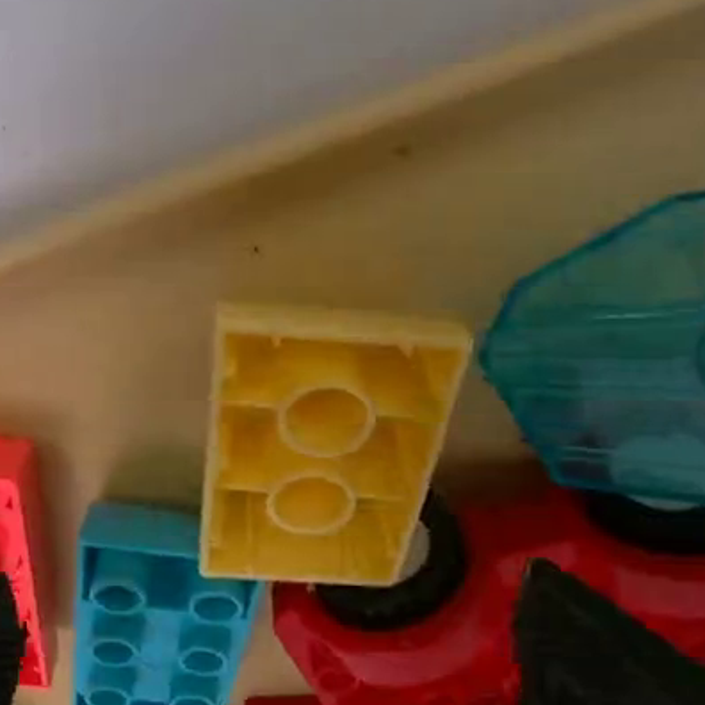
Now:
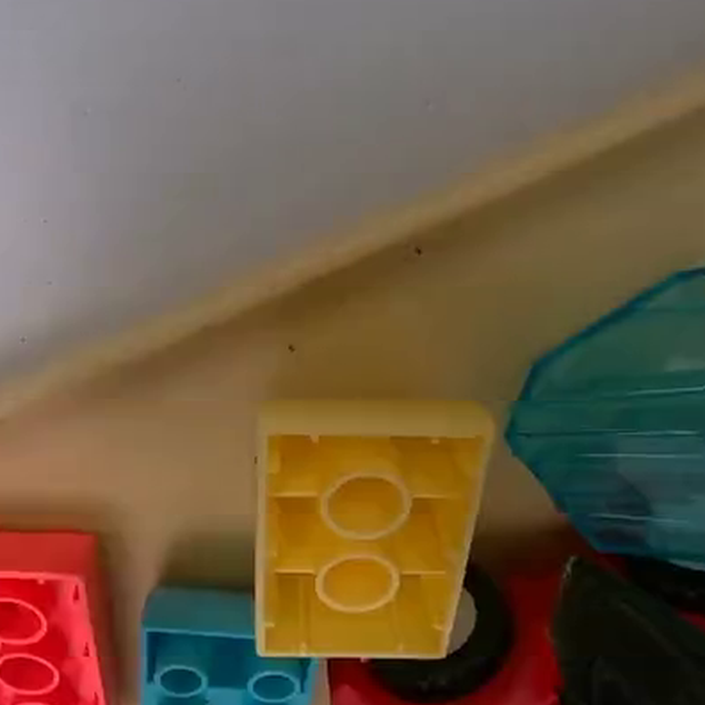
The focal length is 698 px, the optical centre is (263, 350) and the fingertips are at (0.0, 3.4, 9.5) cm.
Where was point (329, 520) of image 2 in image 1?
[286, 434]
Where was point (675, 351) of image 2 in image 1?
[666, 278]
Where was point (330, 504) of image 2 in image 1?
[288, 417]
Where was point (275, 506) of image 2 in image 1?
[228, 415]
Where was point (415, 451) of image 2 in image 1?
[383, 366]
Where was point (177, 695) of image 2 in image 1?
[113, 612]
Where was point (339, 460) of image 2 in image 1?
[301, 369]
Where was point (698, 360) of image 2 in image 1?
[690, 288]
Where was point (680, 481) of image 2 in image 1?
[655, 415]
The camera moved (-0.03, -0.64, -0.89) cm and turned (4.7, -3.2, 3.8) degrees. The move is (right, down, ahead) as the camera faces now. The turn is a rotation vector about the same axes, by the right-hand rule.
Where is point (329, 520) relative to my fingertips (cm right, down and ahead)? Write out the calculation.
Match in image 1: (286, 434)
Lens distortion: small
Corrected for the turn = (286, 434) rotated by (-4.7, 3.2, -3.8) degrees = (333, 490)
Disparity in y = 490 - 520 = -30 px
Pixels from centre = 490 - 350 = 140 px
Depth = (focal length * move down - pixels from centre * move ahead) / disparity = (698 * (-0.64) - 140 * (-0.89)) / (-30) = (-446.72 - (-124.6)) / (-30) = -322.12 / (-30) = 10.7 cm
Right of the camera = (x - centre x) * depth / focal length = (329 - 263) * 10.7 / 698 = 1.0 cm
Down from the camera = (y - centre y) * depth / focal length = (520 - 350) * 10.7 / 698 = 2.6 cm
From the fingertips = (right, down, depth) - fingertips = (1.0, 2.6, 10.7) - (0.0, 3.4, 9.5) = (1.0, -0.8, 1.2) cm
Between the fingers? maybe
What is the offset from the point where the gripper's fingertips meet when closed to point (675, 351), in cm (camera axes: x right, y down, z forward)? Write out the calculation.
Match in image 1: (666, 278)
Lens distortion: small
Corrected for the turn = (666, 278) rotated by (-4.7, 3.2, -3.8) degrees = (713, 305)
Disparity in y = 305 - 351 = -46 px
Pixels from centre = 305 - 350 = -45 px
Depth = (focal length * move down - pixels from centre * move ahead) / disparity = (698 * (-0.64) - (-45) * (-0.89)) / (-46) = (-446.72 - 40.05) / (-46) = -486.77 / (-46) = 10.6 cm
Right of the camera = (x - centre x) * depth / focal length = (675 - 263) * 10.6 / 698 = 6.3 cm
Down from the camera = (y - centre y) * depth / focal length = (351 - 350) * 10.6 / 698 = 0.0 cm
From the fingertips = (right, down, depth) - fingertips = (6.3, 0.0, 10.6) - (0.0, 3.4, 9.5) = (6.3, -3.4, 1.1) cm
Between the fingers? no
